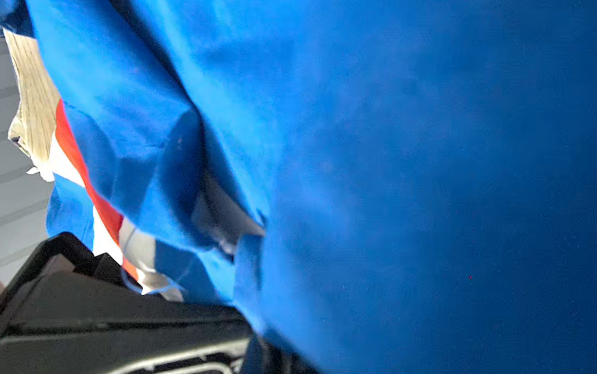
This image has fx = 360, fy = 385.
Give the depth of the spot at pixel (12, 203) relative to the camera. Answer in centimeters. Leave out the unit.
53.1

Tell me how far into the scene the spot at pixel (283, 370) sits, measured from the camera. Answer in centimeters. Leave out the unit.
8.3

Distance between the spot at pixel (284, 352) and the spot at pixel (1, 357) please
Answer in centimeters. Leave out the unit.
8.4

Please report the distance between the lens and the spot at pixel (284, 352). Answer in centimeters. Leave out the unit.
8.6

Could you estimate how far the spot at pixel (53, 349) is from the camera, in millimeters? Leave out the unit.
104

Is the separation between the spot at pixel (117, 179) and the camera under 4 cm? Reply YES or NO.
NO.

